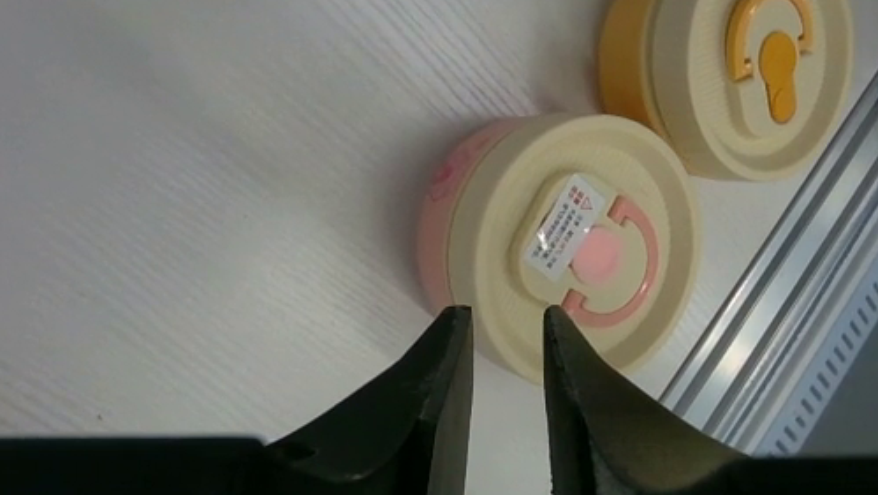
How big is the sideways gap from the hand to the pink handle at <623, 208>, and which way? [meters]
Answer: Right 0.050 m
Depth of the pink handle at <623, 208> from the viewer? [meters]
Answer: About 0.286 m
